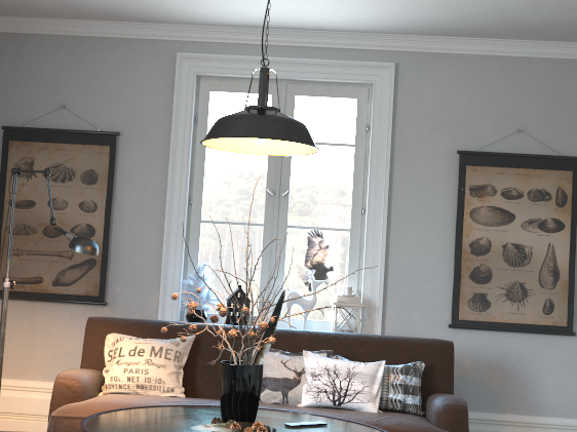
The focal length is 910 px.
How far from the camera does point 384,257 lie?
584cm

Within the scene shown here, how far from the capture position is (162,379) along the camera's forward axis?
197 inches

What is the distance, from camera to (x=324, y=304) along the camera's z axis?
591 centimetres

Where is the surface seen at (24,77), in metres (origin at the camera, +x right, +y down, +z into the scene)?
(-1.77, -0.93, 6.04)

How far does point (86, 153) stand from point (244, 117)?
256cm

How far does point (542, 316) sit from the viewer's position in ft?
19.0

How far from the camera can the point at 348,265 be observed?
233 inches

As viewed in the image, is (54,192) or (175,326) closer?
(175,326)

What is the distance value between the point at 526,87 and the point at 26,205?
11.0 ft

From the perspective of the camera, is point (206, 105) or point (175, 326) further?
point (206, 105)

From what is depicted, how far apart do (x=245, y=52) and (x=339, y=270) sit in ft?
5.11

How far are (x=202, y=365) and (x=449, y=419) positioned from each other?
4.71ft

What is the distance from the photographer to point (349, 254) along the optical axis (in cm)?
593

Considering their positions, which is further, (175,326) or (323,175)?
(323,175)

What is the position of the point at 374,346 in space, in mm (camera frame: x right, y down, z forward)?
(491, 747, 5240)

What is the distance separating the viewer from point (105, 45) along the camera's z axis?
6039 millimetres

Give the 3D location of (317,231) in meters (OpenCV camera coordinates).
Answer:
(0.19, 0.10, 5.95)

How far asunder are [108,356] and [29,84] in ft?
6.64

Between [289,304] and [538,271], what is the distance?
159 centimetres

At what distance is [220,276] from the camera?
19.5ft

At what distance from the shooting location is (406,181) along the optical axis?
5.91m
